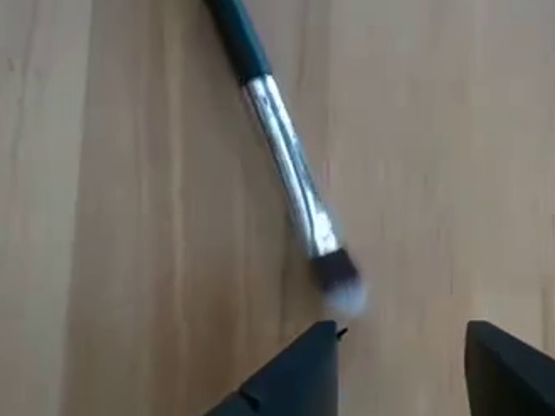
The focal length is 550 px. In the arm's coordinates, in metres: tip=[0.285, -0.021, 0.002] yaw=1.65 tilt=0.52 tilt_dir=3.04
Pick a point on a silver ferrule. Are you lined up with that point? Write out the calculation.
Silver ferrule: at (311, 219)
Spot straight below the gripper: (398, 340)
Error right in the picture ≈ -0.020 m
Error up in the picture ≈ 0.027 m
Picture right, in the arm's axes = (cos(yaw), sin(yaw)) = (cos(1.65), sin(1.65)) = (-0.079, 0.997)
Picture up, in the arm's axes = (-sin(yaw), cos(yaw)) = (-0.997, -0.079)
Move = error right · picture right + error up · picture up = -0.020 · (-0.079, 0.997) + 0.027 · (-0.997, -0.079) = (-0.025, -0.022) m
Target = tip + move = (0.285, -0.021) + (-0.025, -0.022) = (0.260, -0.043) m
Distance to move = √((-0.025)² + (-0.022)²) = 0.033 m
Lined up (within 0.02 m)? 0.033 ≥ 0.02, so no
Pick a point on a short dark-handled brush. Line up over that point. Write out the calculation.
Short dark-handled brush: at (338, 278)
Spot straight below the gripper: (398, 340)
Error right in the picture ≈ -0.014 m
Error up in the picture ≈ 0.013 m
Picture right, in the arm's axes = (cos(yaw), sin(yaw)) = (cos(1.65), sin(1.65)) = (-0.079, 0.997)
Picture up, in the arm's axes = (-sin(yaw), cos(yaw)) = (-0.997, -0.079)
Move = error right · picture right + error up · picture up = -0.014 · (-0.079, 0.997) + 0.013 · (-0.997, -0.079) = (-0.012, -0.015) m
Target = tip + move = (0.285, -0.021) + (-0.012, -0.015) = (0.273, -0.036) m
Distance to move = √((-0.012)² + (-0.015)²) = 0.019 m
Lined up before the move (within 0.02 m)? 0.019 < 0.02, so yes
